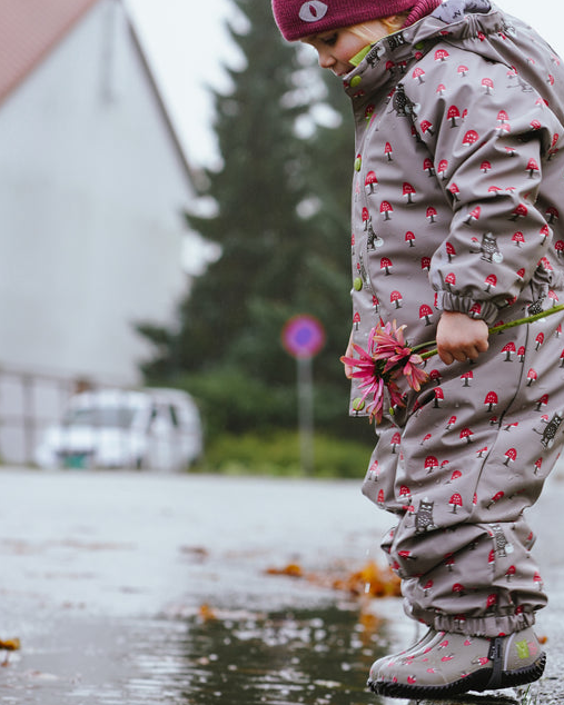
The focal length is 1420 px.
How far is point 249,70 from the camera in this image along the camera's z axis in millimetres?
28972

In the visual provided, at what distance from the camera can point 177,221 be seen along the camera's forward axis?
109ft

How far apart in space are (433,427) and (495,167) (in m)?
0.42

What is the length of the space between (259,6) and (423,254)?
2770cm

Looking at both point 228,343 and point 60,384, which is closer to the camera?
point 60,384

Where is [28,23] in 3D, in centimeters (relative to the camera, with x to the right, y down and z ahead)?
(-474, -614, 2720)

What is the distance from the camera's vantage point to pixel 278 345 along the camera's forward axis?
2684 cm

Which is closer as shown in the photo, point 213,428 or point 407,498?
point 407,498

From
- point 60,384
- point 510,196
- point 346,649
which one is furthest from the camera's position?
point 60,384

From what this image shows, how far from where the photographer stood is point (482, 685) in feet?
7.39

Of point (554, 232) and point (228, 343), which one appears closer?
point (554, 232)

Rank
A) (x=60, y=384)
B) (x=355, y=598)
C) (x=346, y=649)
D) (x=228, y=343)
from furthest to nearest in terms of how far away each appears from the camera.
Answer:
(x=228, y=343), (x=60, y=384), (x=355, y=598), (x=346, y=649)

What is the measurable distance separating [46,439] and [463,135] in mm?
19797

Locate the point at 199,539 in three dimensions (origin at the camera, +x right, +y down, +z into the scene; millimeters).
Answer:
(-393, 893, 6771)

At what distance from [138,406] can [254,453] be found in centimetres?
301

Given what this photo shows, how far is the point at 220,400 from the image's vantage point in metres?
26.0

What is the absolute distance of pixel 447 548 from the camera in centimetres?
221

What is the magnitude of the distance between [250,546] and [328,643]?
3.06 m

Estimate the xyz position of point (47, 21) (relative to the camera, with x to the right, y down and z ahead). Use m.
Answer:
(-4.41, -6.21, 27.32)

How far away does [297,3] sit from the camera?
2538 millimetres

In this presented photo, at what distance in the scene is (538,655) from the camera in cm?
229

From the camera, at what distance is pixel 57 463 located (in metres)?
20.6

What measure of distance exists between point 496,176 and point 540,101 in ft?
0.59
